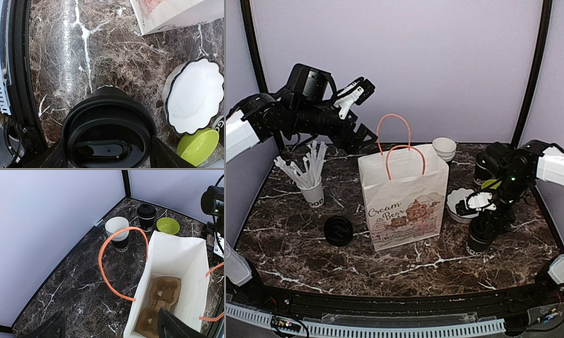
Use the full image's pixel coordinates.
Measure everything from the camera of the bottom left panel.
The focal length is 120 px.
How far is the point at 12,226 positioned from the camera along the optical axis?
334mm

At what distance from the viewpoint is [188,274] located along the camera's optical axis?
0.272m

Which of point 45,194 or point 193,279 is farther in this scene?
point 45,194

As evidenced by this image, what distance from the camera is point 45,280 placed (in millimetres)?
553

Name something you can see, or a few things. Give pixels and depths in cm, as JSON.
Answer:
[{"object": "bag", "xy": [175, 257], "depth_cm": 26.3}, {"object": "brown cup carrier", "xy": [161, 303], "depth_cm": 33.7}]

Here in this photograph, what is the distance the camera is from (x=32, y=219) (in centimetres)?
39.1

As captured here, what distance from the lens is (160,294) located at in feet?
1.289

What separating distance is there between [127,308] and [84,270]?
0.812 ft

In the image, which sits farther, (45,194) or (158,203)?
(158,203)

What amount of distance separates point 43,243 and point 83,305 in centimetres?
32.0

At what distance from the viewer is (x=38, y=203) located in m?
0.386

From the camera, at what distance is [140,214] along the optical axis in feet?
1.596

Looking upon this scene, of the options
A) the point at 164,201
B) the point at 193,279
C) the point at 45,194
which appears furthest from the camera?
the point at 164,201

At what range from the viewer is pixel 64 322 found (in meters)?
0.090

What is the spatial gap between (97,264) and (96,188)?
15.83 inches

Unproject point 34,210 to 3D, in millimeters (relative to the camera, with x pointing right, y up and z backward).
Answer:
(-292, 169, -384)

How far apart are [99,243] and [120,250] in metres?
0.128

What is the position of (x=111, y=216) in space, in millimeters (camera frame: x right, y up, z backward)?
(16, 223, -686)
